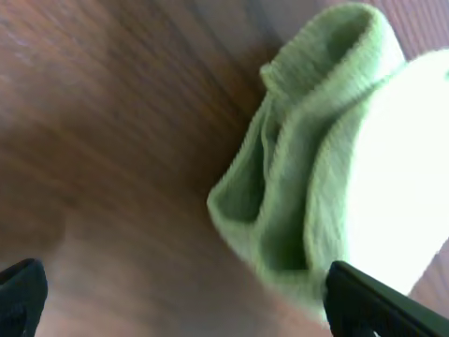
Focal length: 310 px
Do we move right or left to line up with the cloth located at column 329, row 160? right
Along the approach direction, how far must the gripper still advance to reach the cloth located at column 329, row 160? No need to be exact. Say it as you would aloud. two centimetres
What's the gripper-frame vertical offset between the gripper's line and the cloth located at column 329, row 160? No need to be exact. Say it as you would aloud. three centimetres up
